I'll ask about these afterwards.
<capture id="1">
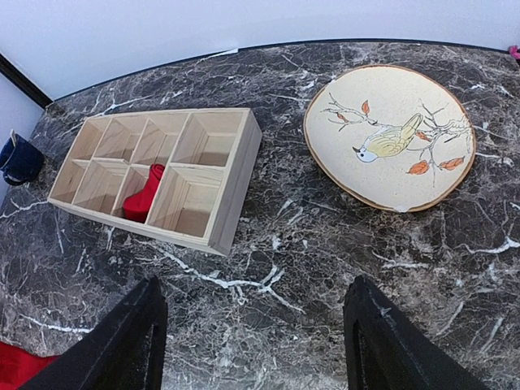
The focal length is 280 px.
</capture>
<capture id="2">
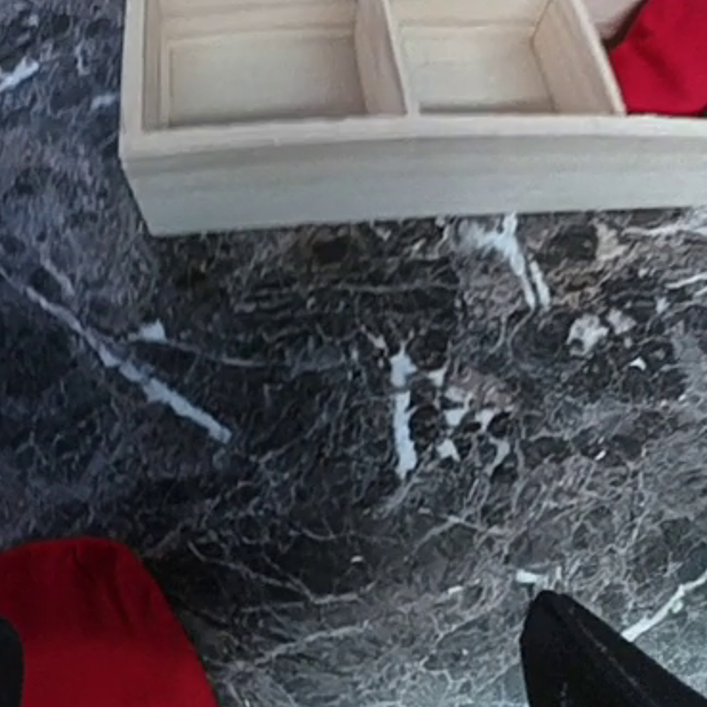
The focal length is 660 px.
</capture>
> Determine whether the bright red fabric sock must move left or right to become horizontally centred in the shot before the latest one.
right
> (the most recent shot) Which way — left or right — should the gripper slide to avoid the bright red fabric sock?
left
